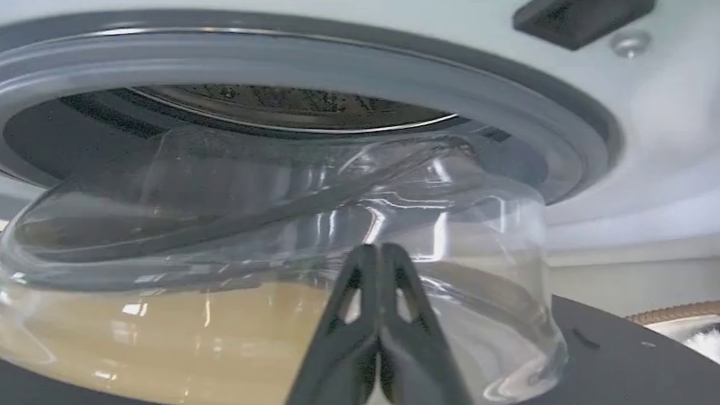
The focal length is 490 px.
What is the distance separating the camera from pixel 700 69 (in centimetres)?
13.2

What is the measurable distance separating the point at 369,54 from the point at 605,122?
96mm

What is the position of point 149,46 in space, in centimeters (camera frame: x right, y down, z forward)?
(-5.3, -3.9, 12.6)

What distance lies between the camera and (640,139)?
18.8 centimetres

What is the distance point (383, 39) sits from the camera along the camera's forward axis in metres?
0.127

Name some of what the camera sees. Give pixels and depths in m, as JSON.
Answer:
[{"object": "blue-grey gasket", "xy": [253, 59], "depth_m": 0.129}]

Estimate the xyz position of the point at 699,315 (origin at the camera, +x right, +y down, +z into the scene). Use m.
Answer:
(0.267, 0.088, 0.371)

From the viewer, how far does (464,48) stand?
129mm

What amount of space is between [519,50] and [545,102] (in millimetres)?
34

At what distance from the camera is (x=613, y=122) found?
17.3 cm

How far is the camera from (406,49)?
5.15 inches

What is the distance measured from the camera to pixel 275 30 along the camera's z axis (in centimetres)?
12.4

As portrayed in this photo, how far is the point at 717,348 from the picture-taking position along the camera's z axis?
15.16 inches
